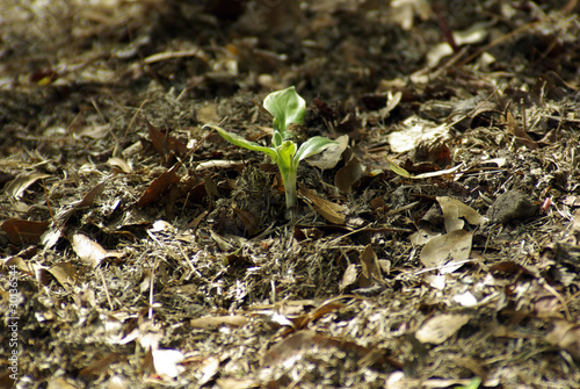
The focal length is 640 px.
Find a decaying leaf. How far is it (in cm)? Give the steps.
Location: (421, 175)
Opposite edges: (389, 167), (461, 167)
Size in pixels = 461 - 389 = 72 px
True size ≈ 5.9 cm
Depth = focal length * true size / size in pixels = 640 * 5.9 / 72 = 52.4 cm
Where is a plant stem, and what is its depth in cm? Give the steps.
Location: (290, 193)
Opposite edges: (290, 170), (292, 221)
Size in pixels = sqrt((292 - 290)^2 + (221 - 170)^2) = 51 px
True size ≈ 4.1 cm
Depth = focal length * true size / size in pixels = 640 * 4.1 / 51 = 51.5 cm
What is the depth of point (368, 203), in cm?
52.2
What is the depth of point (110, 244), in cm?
52.4
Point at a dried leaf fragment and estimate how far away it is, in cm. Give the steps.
Location: (218, 322)
Opposite edges: (189, 323), (247, 319)
Size in pixels = sqrt((247 - 189)^2 + (323 - 319)^2) = 58 px
True size ≈ 4.1 cm
Depth = focal length * true size / size in pixels = 640 * 4.1 / 58 = 45.2 cm
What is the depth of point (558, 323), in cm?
41.6
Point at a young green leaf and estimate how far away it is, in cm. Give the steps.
Location: (243, 142)
Opposite edges: (204, 125), (276, 156)
Size in pixels = sqrt((276 - 204)^2 + (156 - 125)^2) = 78 px
True size ≈ 5.9 cm
Depth = focal length * true size / size in pixels = 640 * 5.9 / 78 = 48.4 cm
